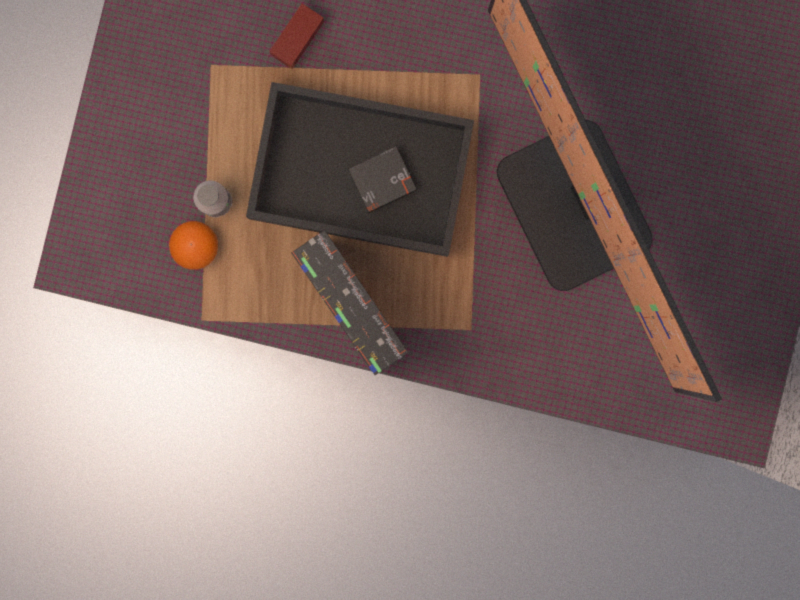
Determine whether the bottle seen at (212, 199) is wider than 0.028 meters.
Answer:
yes
From the image, estimate how long the box seen at (349, 302) really is.
Answer:
Around 0.20 meters long.
How wide do my fingers need to spread to hold the box seen at (349, 302)?
Answer:
Looks like 0.05 meters.
Compute the depth of the block seen at (297, 36) in camera coordinates.
Answer:
About 3.03 meters from the camera.
